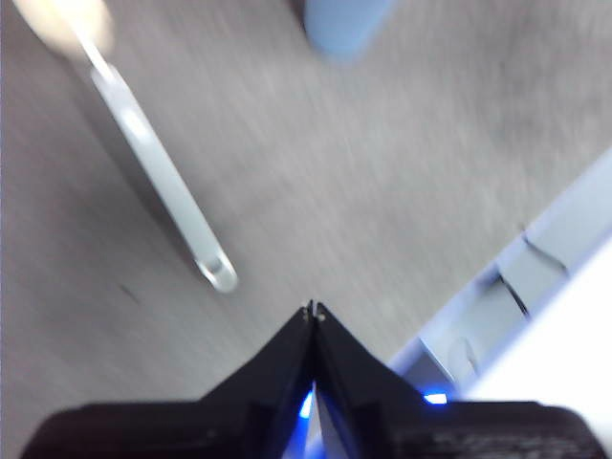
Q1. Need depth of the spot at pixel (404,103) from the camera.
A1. 39.2 cm

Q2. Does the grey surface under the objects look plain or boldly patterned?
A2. Mostly plain, with faint mottling

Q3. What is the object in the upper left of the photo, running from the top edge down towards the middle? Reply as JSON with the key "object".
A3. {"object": "long-handled utensil with a pale, blurry head"}

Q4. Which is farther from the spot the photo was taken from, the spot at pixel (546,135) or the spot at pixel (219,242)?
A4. the spot at pixel (546,135)

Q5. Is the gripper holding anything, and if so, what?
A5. Nothing that can be seen

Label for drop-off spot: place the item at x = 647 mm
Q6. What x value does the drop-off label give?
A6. 647 mm

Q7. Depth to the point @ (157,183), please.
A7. 30.4 cm

